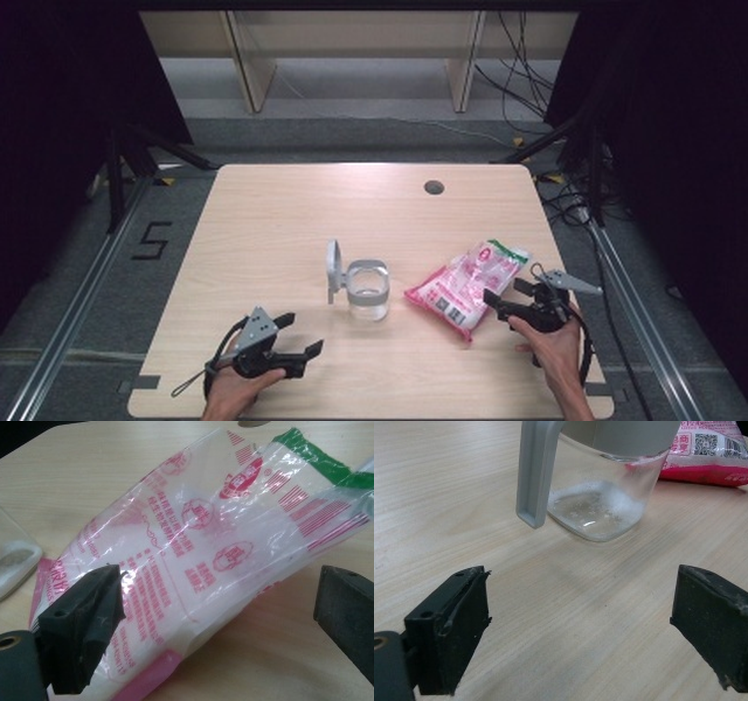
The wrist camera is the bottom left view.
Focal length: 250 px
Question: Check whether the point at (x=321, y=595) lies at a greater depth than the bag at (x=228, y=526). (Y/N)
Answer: N

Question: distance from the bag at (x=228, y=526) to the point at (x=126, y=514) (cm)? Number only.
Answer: 6.2

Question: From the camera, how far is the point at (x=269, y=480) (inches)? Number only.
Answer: 5.1

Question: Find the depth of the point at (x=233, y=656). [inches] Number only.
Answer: 5.5

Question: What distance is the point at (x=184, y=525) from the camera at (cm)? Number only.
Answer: 13.7

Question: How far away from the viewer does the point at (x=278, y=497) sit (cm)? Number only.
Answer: 12.3

